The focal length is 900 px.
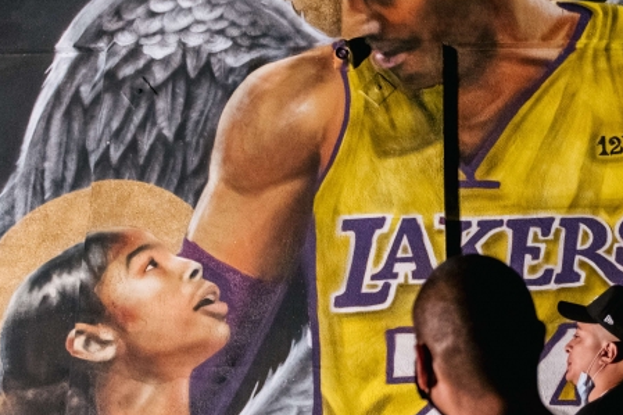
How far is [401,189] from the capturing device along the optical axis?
6.97 meters

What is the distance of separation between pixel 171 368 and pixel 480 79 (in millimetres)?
3273

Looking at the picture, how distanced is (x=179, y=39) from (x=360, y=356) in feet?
10.1

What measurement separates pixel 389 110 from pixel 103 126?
7.55ft

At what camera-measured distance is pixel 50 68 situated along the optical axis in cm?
787

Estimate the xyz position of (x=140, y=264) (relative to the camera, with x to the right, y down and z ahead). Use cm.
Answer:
(-128, 44, 713)

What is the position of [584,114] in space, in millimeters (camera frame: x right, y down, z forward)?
(2152, -742, 6901)

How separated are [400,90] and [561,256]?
73.7 inches

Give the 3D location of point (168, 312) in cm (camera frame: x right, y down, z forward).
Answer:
(-106, 80, 698)

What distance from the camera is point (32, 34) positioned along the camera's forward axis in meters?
8.02

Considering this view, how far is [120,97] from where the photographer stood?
301 inches

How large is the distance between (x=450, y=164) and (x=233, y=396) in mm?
2394

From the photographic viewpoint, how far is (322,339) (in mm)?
6740

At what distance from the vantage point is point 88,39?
7910 millimetres

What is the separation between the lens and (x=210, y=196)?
726 centimetres

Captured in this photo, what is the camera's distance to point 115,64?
25.5 feet

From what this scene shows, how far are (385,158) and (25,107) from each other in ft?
9.75

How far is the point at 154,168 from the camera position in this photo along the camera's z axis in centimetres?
741
